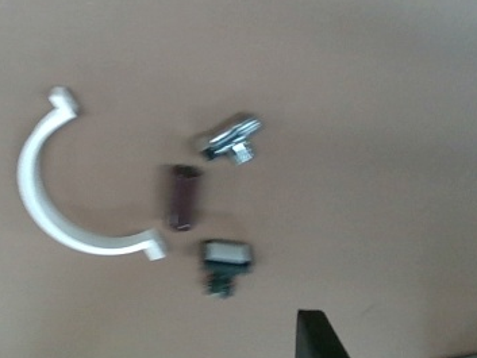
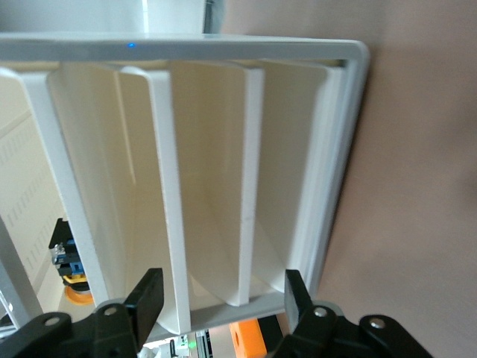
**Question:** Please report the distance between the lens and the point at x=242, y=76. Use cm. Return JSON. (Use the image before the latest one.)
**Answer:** {"value_cm": 49.0}

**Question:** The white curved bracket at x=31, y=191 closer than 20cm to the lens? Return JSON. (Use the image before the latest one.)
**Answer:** {"value": false}

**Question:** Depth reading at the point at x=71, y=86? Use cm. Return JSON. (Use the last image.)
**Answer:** {"value_cm": 19.9}

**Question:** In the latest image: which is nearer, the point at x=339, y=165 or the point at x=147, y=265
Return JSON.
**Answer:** {"value": "point at x=339, y=165"}

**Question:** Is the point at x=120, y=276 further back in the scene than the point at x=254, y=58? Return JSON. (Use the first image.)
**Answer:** {"value": true}

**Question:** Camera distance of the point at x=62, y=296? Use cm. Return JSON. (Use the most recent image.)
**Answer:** {"value_cm": 27.3}

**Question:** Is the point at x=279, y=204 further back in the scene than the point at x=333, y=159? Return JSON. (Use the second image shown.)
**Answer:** {"value": true}

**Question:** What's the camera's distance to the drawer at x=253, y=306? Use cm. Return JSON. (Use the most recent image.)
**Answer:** {"value_cm": 32.7}

